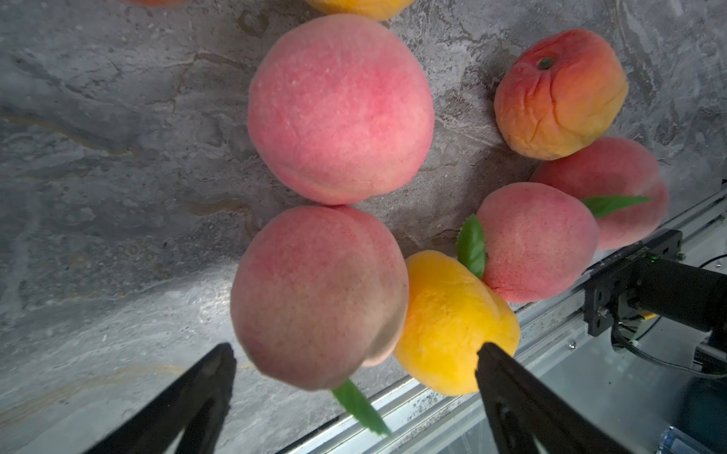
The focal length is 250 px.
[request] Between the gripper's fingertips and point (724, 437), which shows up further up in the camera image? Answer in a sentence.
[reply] In the camera image, the gripper's fingertips appear further up.
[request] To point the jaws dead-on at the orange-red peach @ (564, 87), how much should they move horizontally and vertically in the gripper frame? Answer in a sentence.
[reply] Lining the jaws up with the orange-red peach @ (564, 87) requires a translation of 11.9cm right and 8.3cm up.
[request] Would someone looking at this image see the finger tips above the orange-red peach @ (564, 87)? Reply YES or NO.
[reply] NO.
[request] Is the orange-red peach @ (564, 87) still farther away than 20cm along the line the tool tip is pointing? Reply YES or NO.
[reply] NO.
